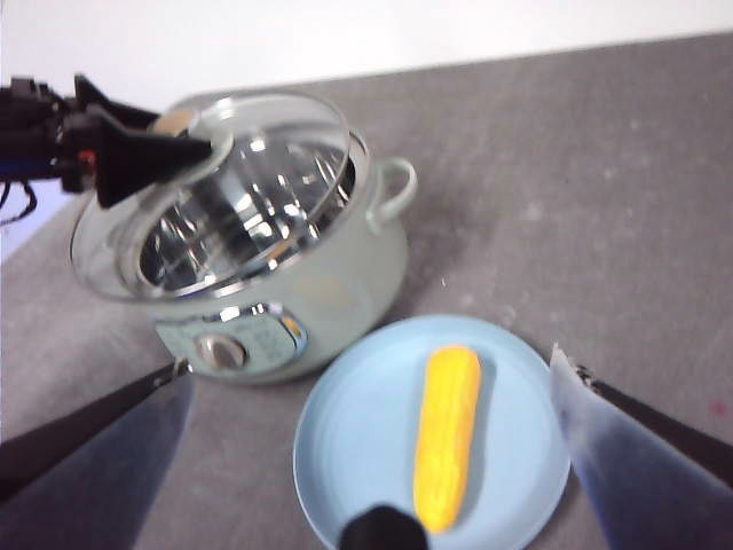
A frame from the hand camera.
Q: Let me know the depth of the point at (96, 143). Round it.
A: ~36 cm.
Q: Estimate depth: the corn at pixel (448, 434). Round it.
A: ~34 cm.
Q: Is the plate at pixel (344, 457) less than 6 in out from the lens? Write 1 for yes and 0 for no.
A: 0
